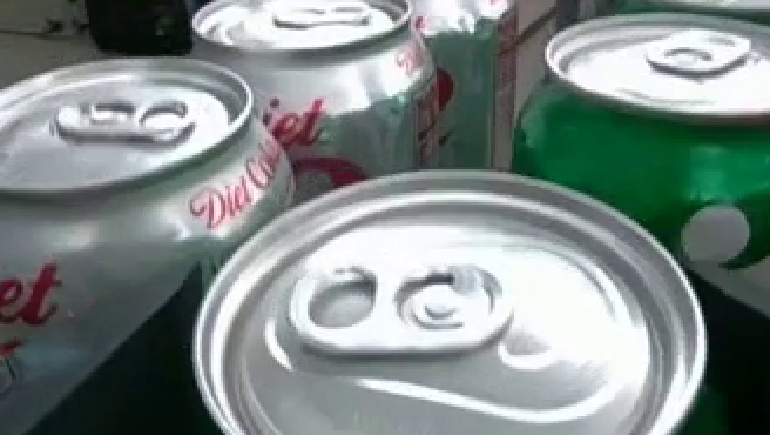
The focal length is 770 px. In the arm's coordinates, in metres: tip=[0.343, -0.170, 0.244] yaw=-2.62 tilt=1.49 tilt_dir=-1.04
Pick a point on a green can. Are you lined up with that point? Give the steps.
Green can: at (447, 370)
Spot straight below the gripper: (459, 300)
Error right in the image ≈ -0.003 m
Error up in the image ≈ -0.028 m
Image right, in the arm's axes = (cos(yaw), sin(yaw)) = (cos(-2.62), sin(-2.62)) = (-0.867, -0.498)
Image up, in the arm's axes = (-sin(yaw), cos(yaw)) = (0.498, -0.867)
Move = error right * image right + error up * image up = -0.003 * (-0.867, -0.498) + (-0.028) * (0.498, -0.867) = (-0.011, 0.026) m
New position = tip + move = (0.343, -0.170) + (-0.011, 0.026) = (0.332, -0.144) m
Distance to move = sqrt((-0.011)^2 + 0.026^2) = 0.028 m
Lined up (within 0.02 m)? 0.028 >= 0.02, so no
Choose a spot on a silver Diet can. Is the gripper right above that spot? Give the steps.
Silver Diet can: at (85, 212)
Spot straight below the gripper: (459, 300)
Error right in the image ≈ -0.053 m
Error up in the image ≈ 0.008 m
Image right, in the arm's axes = (cos(yaw), sin(yaw)) = (cos(-2.62), sin(-2.62)) = (-0.867, -0.498)
Image up, in the arm's axes = (-sin(yaw), cos(yaw)) = (0.498, -0.867)
Move = error right * image right + error up * image up = -0.053 * (-0.867, -0.498) + 0.008 * (0.498, -0.867) = (0.050, 0.019) m
New position = tip + move = (0.343, -0.170) + (0.050, 0.019) = (0.393, -0.151) m
Distance to move = sqrt(0.050^2 + 0.019^2) = 0.053 m
Lined up (within 0.02 m)? 0.053 >= 0.02, so no
